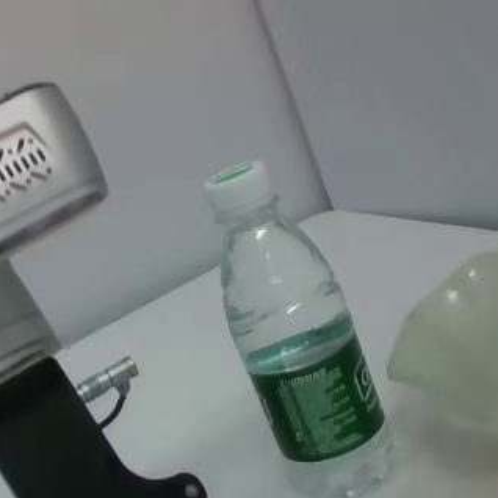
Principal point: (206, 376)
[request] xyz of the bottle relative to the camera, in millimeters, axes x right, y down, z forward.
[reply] (38, -36, 455)
